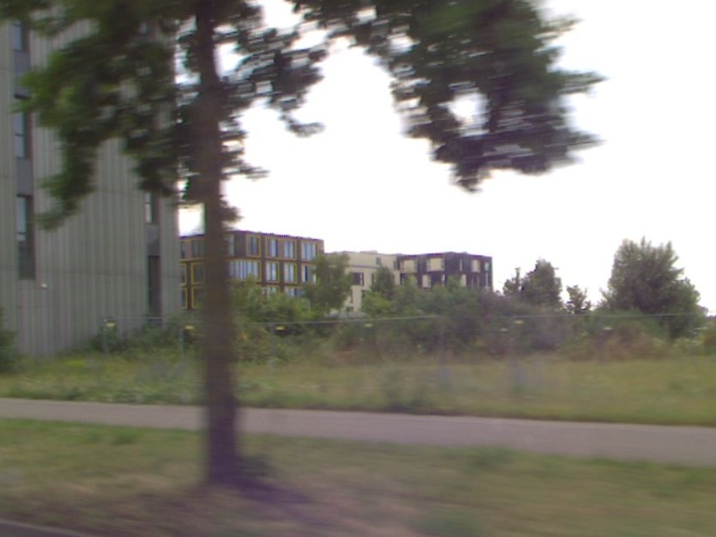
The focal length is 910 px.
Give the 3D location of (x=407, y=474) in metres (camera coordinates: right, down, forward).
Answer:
(0.52, 2.03, 9.21)

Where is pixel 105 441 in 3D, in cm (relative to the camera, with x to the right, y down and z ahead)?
(-342, 229, 1286)

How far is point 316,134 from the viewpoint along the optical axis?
9.61m

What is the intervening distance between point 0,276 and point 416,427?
29940 mm

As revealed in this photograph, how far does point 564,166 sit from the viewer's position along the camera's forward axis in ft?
21.0

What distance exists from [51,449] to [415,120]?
7.28m

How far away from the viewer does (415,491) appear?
8.40 metres

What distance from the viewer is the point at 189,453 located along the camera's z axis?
1116cm

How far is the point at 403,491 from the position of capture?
8.46 m

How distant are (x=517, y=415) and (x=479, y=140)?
289 inches

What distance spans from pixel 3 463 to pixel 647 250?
67.9m

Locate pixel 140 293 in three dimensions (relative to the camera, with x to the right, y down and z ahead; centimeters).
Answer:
(-995, 117, 4397)

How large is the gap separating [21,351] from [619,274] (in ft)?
159

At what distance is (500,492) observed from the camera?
819 cm

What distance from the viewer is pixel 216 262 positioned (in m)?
8.14

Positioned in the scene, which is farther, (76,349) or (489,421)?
(76,349)

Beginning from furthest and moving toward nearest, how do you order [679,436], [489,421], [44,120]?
[489,421] > [44,120] > [679,436]

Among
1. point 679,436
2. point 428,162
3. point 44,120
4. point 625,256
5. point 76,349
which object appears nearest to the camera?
point 428,162

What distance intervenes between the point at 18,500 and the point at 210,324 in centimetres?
217

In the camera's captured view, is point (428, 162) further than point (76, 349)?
No

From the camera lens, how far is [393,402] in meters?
15.1

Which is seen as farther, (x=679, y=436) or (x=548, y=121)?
(x=679, y=436)

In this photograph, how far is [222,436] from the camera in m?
8.02
